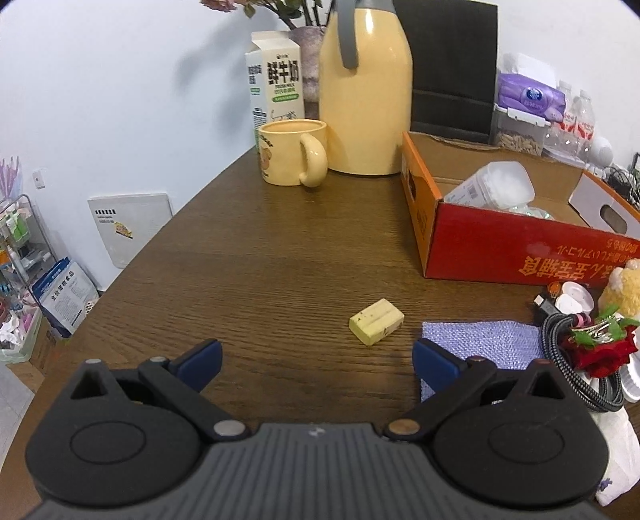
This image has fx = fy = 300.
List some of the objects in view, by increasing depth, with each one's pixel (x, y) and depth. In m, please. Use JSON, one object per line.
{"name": "purple cloth", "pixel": [509, 344], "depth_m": 0.149}
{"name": "yellow eraser block", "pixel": [375, 322], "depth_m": 0.187}
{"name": "red cardboard box", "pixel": [455, 242], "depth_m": 0.206}
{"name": "clear plastic container", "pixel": [505, 185], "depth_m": 0.224}
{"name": "yellow thermos jug", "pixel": [366, 69], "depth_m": 0.316}
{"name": "yellow mug", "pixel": [292, 152], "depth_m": 0.355}
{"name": "purple tissue pack", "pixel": [518, 92], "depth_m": 0.368}
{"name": "white milk carton", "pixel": [273, 60], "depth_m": 0.388}
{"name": "clear plastic container", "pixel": [514, 130], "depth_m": 0.416}

